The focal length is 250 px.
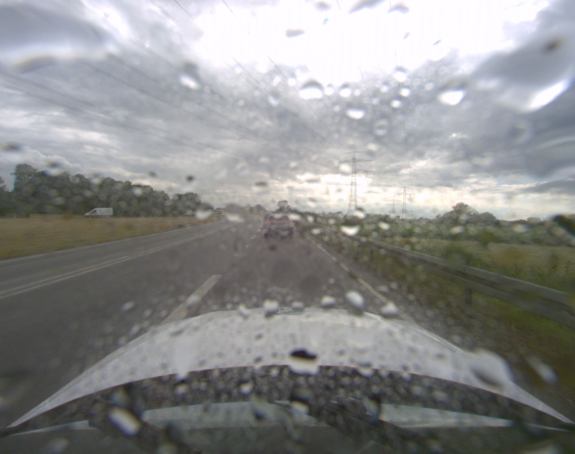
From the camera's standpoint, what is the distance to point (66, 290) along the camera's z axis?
532cm

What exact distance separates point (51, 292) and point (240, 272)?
12.8ft

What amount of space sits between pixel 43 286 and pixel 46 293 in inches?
25.8

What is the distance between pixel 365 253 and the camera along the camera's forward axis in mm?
8427

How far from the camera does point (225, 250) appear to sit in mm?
10512

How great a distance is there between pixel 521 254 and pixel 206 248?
30.5 m

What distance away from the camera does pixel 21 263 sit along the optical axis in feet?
27.4

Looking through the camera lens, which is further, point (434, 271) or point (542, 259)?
point (542, 259)

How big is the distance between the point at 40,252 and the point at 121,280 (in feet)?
26.8

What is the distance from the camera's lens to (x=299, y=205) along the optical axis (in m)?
13.9

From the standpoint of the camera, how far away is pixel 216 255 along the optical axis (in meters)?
9.36

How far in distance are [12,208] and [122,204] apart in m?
23.6

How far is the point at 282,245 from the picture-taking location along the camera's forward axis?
38.9 ft

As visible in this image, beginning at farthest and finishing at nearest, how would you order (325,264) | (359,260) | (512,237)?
1. (512,237)
2. (359,260)
3. (325,264)

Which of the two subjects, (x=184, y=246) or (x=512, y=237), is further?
(x=512, y=237)

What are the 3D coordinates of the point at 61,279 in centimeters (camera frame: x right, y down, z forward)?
(-550, 125, 606)

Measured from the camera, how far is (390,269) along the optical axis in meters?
6.93

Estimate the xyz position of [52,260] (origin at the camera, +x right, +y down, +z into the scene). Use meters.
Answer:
(-8.42, 1.18, 8.87)

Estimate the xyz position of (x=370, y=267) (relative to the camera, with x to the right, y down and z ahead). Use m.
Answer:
(2.31, 1.11, 7.20)

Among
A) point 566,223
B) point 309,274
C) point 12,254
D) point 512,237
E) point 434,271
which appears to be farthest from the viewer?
point 512,237

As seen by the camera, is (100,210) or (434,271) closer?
(434,271)

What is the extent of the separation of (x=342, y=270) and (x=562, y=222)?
58.1 m

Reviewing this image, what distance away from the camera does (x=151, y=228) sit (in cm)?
2739
